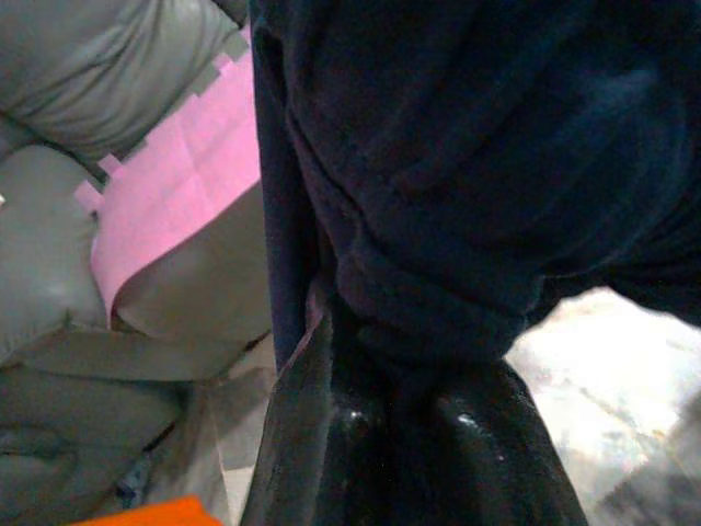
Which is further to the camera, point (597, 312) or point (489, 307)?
point (597, 312)

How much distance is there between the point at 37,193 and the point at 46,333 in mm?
339

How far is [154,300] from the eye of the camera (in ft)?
2.480

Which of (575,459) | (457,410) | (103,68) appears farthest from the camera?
(103,68)

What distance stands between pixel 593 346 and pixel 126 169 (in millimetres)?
943

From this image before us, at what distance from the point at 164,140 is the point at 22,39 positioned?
34.6 cm

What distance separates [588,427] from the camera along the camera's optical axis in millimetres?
681

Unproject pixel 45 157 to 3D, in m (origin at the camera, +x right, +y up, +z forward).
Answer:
(-0.684, 0.231, 0.983)

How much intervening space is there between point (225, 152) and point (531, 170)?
0.776 metres

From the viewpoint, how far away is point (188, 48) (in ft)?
3.285

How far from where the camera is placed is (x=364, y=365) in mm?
62

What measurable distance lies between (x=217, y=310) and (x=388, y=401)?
2.720 feet

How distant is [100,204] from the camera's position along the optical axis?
919mm

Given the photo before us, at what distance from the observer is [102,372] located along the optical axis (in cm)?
84.8

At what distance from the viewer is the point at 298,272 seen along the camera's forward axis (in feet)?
0.355

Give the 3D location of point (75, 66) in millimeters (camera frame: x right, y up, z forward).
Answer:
(-590, 414, 938)

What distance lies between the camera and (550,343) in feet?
2.487

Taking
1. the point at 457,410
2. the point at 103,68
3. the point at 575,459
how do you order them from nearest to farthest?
1. the point at 457,410
2. the point at 575,459
3. the point at 103,68

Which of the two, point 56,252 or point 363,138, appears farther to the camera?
point 56,252

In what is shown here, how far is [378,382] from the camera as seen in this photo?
6.1cm

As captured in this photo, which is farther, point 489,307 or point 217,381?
point 217,381

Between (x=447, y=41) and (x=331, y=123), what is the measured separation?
0.061 feet

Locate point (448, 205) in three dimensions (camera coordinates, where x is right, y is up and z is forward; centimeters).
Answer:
(1.2, 0.7, 5.7)
